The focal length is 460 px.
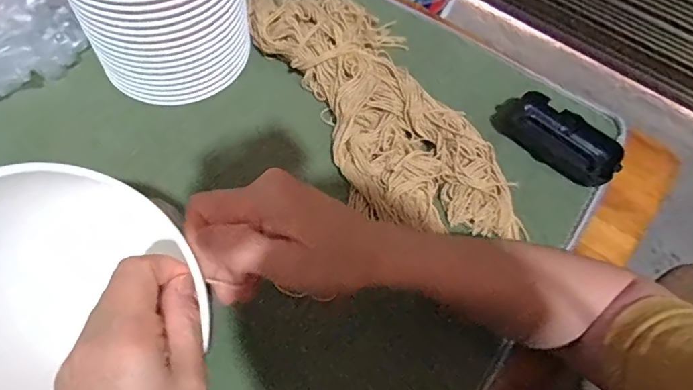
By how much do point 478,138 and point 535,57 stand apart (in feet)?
4.145

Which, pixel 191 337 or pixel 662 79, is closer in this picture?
pixel 191 337

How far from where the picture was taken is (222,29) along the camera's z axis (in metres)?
0.458

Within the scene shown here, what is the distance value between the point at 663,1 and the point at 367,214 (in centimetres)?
136.5

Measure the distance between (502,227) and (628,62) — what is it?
1358 mm

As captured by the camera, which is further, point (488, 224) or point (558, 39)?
point (558, 39)

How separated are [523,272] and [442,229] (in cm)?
11.8

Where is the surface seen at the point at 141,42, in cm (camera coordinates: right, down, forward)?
(-20.5, -15.1, 44.1)

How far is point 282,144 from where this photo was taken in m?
0.464

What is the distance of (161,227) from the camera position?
23.4 centimetres

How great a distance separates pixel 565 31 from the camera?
5.151 feet

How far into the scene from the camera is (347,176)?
17.38 inches

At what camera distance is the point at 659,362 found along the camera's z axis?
0.928 ft

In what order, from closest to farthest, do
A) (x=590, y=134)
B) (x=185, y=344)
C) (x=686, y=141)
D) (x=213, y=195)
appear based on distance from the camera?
(x=185, y=344)
(x=213, y=195)
(x=590, y=134)
(x=686, y=141)

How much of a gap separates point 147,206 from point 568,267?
0.968ft

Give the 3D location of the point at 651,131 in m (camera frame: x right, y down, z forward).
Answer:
(0.867, -0.180, 1.424)

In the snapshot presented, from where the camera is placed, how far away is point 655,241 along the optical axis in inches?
49.76

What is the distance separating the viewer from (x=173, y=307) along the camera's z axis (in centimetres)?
22.9

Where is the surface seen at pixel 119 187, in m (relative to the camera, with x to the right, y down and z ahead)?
(-0.119, -0.004, 0.230)

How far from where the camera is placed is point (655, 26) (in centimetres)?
141.2

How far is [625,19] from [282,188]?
1.543 meters

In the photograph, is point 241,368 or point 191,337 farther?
point 241,368

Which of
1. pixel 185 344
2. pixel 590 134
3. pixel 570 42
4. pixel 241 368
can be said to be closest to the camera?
pixel 185 344
